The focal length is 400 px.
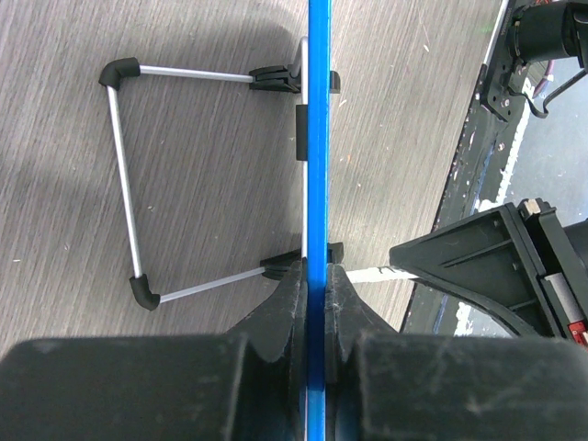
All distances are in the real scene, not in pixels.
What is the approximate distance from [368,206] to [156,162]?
203 mm

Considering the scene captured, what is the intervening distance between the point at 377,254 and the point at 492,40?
0.954 feet

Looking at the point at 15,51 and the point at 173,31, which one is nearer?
the point at 15,51

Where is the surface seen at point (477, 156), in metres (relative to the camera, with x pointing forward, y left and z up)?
(0.473, -0.225, 0.078)

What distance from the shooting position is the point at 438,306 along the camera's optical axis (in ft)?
1.581

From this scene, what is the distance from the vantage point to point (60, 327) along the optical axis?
0.836 ft

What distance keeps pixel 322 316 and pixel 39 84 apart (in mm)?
222

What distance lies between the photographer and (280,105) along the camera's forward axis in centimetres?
31.2

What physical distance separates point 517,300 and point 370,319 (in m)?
0.191

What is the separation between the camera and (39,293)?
0.805 ft

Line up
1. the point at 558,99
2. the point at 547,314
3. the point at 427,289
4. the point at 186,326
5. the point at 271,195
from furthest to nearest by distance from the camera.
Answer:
the point at 558,99, the point at 427,289, the point at 271,195, the point at 186,326, the point at 547,314

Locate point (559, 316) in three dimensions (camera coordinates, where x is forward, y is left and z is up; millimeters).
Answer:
(216, -152, -55)

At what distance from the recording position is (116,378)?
33 millimetres

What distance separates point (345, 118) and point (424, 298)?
0.792 feet

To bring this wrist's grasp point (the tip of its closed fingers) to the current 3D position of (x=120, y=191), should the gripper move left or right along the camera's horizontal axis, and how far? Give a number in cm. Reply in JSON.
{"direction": "left", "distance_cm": 11.7}

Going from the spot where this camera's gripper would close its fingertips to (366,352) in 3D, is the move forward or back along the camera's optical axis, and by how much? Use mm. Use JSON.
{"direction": "back", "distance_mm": 116}

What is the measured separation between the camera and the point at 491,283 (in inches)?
9.61

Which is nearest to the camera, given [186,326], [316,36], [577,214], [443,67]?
[316,36]

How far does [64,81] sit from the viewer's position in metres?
0.233

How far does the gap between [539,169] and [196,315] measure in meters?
0.535

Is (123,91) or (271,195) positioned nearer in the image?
(123,91)

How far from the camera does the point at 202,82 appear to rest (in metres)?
0.276

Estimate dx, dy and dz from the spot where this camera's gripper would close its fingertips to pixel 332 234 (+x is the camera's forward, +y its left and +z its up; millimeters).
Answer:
(217, -28, 6)

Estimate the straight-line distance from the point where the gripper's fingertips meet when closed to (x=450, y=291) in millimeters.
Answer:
144

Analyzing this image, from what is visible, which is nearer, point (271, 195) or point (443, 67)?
point (271, 195)

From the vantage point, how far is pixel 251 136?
0.997 ft

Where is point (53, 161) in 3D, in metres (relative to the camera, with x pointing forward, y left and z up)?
(0.237, 0.138, 0.034)
